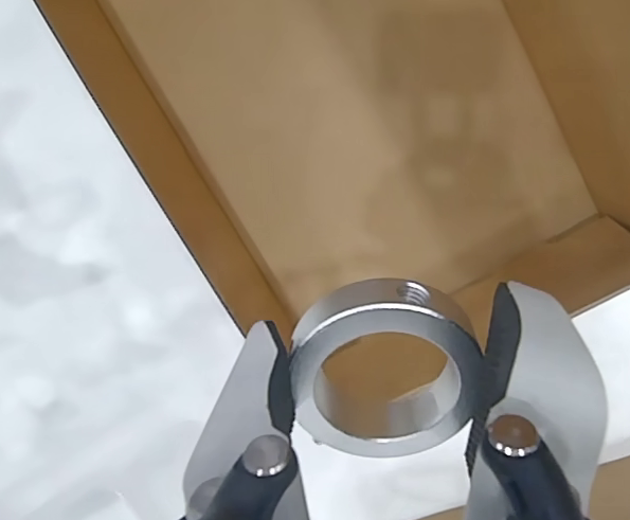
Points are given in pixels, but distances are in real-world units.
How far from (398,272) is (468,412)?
20.2 cm

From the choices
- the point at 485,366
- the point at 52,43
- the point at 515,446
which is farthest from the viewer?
the point at 52,43

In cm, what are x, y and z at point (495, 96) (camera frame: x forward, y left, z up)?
(29.3, -10.5, 9.5)

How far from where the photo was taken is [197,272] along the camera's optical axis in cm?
35.1

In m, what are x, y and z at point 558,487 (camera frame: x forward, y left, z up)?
(0.071, -0.037, -0.036)

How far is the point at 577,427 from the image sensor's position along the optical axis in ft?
0.273

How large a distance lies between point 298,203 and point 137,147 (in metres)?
0.094

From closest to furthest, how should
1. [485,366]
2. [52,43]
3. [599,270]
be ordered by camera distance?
[485,366] < [599,270] < [52,43]

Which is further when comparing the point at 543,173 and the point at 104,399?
the point at 104,399

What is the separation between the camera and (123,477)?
0.385 m

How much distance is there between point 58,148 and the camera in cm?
35.7

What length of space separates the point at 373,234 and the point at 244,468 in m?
0.243

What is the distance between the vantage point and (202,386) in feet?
1.188

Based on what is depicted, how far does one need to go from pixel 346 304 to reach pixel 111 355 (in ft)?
0.982

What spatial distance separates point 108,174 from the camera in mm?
353

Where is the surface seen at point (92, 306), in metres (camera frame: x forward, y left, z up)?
(0.369, 0.150, -0.035)

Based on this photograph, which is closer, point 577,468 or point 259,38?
point 577,468

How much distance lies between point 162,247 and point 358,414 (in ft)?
0.826

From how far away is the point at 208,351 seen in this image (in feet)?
1.173

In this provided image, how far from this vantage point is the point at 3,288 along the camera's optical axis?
0.380 meters

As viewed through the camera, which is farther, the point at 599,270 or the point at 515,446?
the point at 599,270

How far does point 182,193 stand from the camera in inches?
12.17

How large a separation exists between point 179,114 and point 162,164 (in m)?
0.047
